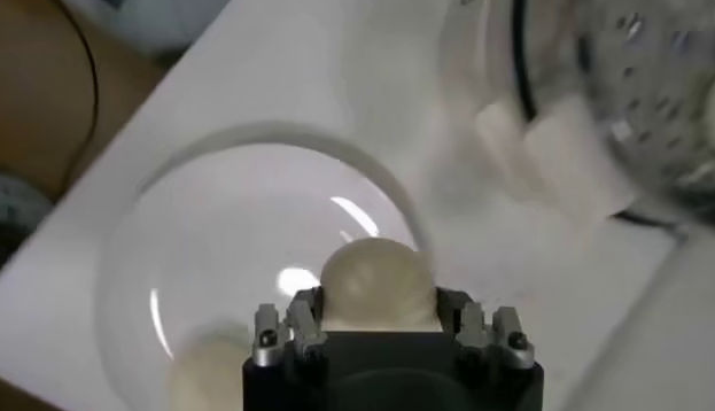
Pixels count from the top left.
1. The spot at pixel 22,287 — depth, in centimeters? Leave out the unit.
34.2
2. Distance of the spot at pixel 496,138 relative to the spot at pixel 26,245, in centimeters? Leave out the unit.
41.3
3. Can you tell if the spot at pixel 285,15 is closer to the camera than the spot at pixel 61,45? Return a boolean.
true
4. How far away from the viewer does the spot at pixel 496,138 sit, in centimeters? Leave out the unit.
28.6
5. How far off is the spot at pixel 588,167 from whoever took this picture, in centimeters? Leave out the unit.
23.2
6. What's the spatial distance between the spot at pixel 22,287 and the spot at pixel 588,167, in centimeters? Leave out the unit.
46.7
